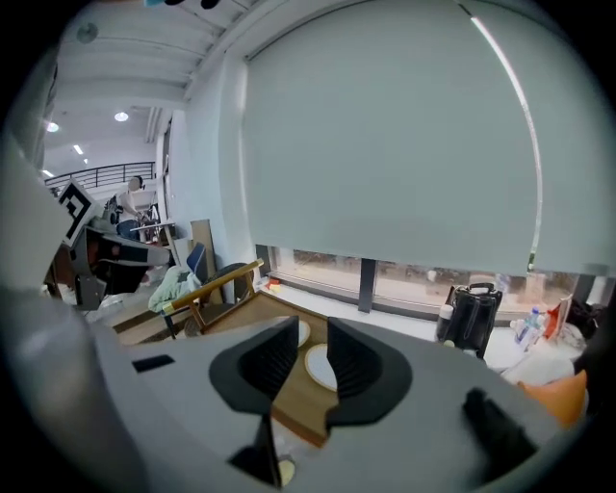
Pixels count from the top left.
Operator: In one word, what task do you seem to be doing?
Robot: Unclear
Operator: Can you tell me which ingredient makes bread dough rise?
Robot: Yeast
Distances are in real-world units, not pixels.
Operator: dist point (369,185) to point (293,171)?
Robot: roughly 43.7 centimetres
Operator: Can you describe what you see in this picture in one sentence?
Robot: A wide fisheye view shows a black two-fingered gripper in front of a brown tray or board with white round items, with large pale window blinds, a cluttered windowsill and a bright indoor workspace behind.
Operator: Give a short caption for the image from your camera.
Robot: Gripper view of a room with large blinds
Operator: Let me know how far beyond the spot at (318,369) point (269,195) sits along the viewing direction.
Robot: roughly 65.4 centimetres
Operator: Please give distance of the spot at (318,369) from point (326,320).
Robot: roughly 16.6 centimetres
